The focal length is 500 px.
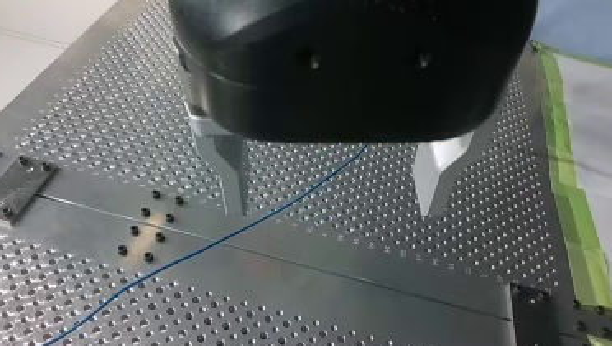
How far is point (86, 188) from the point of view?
611 millimetres

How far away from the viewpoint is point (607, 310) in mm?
606

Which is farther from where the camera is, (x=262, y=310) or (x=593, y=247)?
(x=593, y=247)

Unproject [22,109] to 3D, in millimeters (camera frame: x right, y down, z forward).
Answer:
(-394, -88, 692)

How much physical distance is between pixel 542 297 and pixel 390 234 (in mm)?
190

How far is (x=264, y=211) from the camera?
63.1 centimetres

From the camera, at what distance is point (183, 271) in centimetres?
55.1

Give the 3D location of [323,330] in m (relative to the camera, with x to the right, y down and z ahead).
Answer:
(0.018, 0.167, 0.527)

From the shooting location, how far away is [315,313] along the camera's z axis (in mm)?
539

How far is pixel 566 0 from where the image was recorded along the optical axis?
42.33 inches

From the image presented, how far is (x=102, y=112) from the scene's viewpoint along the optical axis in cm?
71.4

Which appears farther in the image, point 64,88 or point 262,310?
point 64,88

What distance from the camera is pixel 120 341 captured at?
48.2cm

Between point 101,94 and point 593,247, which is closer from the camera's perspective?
point 593,247

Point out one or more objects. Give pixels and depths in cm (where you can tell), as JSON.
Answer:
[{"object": "thin blue cable", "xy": [190, 254]}, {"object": "perforated table", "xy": [64, 303], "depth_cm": 50.2}]

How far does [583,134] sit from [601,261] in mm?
290

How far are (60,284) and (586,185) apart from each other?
736 millimetres

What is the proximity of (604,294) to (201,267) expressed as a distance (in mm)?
492
